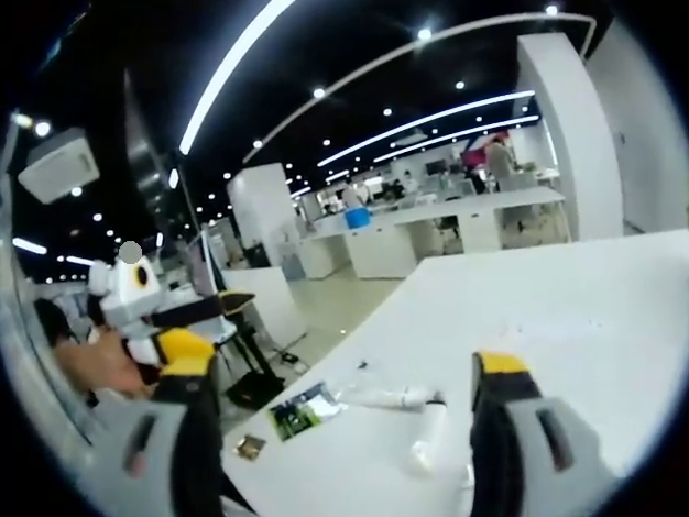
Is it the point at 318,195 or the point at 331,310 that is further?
the point at 318,195

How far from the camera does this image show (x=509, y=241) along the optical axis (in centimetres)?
245.3

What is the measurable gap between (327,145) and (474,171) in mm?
3150

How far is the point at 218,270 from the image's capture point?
0.646 m

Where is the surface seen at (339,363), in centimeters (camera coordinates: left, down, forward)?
(1.3, 27.2, 55.2)

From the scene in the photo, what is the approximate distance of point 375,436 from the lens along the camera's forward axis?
310 millimetres

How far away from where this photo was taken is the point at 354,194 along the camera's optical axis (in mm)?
4547

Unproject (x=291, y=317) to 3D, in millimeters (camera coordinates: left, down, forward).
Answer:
(495, 547, 2051)

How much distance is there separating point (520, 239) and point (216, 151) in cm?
478.5

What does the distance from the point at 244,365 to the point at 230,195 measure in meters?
3.983

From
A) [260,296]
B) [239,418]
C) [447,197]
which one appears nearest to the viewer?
[239,418]

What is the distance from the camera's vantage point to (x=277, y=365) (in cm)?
173.8

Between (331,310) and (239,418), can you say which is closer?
(239,418)

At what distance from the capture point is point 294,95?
7.967 feet

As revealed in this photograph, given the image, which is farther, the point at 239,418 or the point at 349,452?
the point at 239,418

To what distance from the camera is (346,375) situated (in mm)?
499

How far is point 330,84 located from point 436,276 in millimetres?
2763

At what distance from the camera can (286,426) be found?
372 mm

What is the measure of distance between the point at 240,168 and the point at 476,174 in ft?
15.032

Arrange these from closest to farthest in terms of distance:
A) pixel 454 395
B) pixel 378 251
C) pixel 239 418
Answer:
1. pixel 454 395
2. pixel 239 418
3. pixel 378 251

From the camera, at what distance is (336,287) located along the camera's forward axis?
10.527ft

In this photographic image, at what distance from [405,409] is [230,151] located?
4.252 m

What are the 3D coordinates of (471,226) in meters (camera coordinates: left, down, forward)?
(-1.238, -0.313, 1.986)
